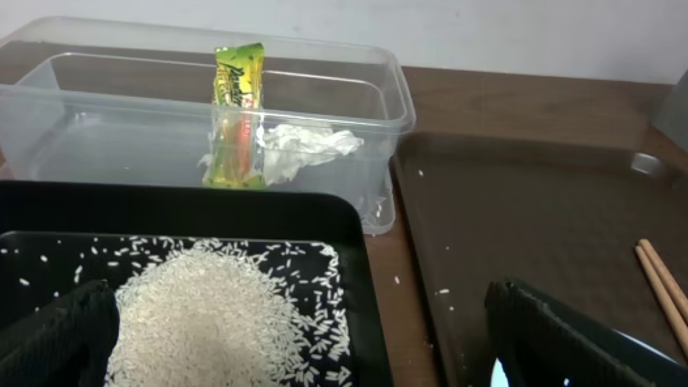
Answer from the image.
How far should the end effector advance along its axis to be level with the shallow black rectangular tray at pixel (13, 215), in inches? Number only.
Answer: 7.0
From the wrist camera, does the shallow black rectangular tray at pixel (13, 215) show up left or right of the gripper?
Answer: left
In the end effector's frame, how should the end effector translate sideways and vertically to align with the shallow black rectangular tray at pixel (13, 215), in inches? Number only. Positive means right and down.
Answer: (-8.0, 3.9)
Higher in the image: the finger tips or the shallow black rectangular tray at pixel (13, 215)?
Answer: the shallow black rectangular tray at pixel (13, 215)
